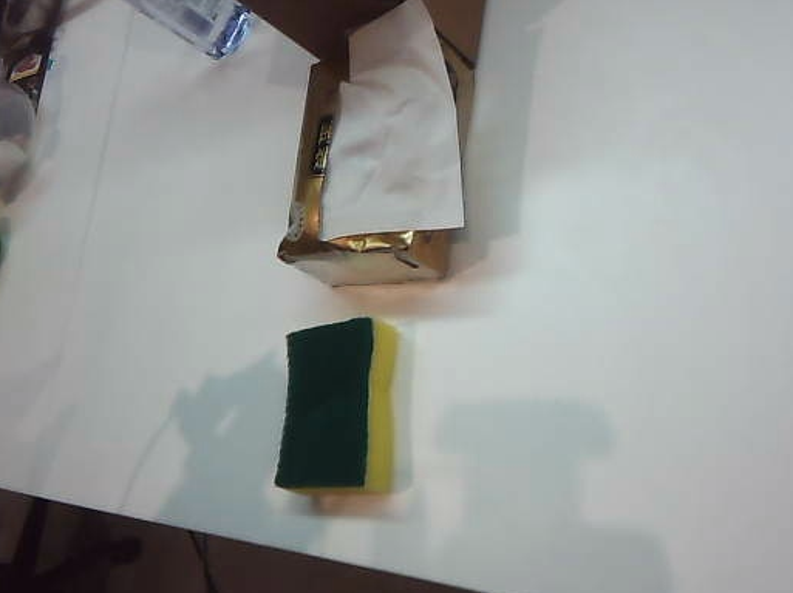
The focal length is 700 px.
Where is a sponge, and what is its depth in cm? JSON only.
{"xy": [337, 406], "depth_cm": 42.2}
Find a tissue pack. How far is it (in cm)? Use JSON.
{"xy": [379, 170], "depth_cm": 40.0}
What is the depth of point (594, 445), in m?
0.350
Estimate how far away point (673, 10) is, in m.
0.375
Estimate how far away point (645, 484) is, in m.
0.330
